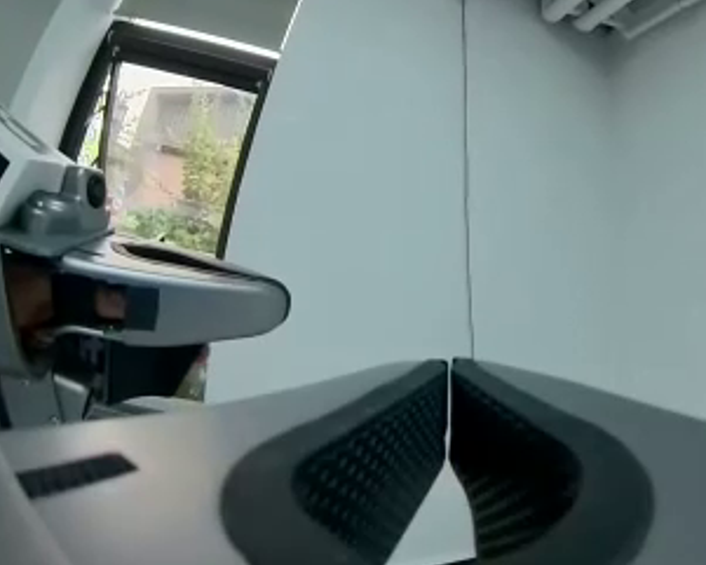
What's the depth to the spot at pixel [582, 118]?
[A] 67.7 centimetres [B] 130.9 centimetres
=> B
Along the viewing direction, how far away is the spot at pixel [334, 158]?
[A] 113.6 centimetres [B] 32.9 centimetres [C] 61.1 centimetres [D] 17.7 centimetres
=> A
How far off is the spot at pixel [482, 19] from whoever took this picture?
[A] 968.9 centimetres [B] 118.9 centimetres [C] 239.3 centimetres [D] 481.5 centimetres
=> B
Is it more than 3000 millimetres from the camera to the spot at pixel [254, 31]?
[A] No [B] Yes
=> A
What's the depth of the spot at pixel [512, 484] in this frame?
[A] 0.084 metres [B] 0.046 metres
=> A
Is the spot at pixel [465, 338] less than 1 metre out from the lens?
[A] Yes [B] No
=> B
